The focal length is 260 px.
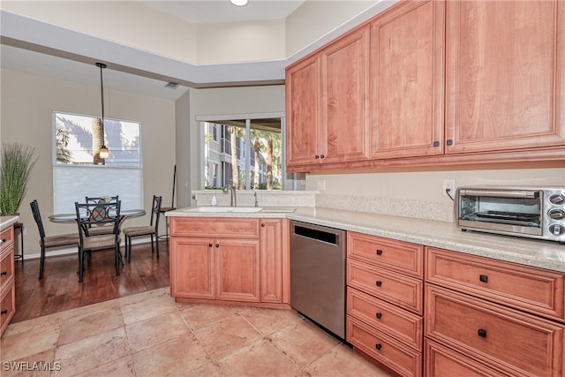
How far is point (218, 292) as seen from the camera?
2.42 metres

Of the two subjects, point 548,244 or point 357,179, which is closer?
point 548,244

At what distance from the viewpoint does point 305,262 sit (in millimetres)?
2121

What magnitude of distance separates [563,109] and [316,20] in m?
1.78

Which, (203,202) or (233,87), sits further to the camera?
(233,87)

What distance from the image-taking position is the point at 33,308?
2.43m

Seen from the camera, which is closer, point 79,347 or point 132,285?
point 79,347

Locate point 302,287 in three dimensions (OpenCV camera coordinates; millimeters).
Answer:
(166, 826, 2162)

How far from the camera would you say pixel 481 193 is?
1.37 m

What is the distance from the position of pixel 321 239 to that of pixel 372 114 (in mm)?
1009

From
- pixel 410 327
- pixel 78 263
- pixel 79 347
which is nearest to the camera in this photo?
pixel 410 327

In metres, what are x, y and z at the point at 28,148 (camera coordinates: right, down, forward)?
(-3.97, -0.62, 4.05)

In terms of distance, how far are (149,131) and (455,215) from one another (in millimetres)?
5298

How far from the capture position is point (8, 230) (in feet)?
6.78

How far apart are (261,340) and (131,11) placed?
9.75ft

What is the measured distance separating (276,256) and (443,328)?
1346mm

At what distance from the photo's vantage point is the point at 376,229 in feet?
5.20

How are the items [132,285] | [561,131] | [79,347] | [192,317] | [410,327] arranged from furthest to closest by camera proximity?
[132,285], [192,317], [79,347], [410,327], [561,131]

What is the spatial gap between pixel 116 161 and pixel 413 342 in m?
5.30

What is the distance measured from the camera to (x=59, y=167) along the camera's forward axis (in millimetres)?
4305

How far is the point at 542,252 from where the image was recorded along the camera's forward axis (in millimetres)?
1060

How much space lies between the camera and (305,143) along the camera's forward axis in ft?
8.09

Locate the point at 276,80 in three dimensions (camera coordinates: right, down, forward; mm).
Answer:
(-67, -1263, 3035)
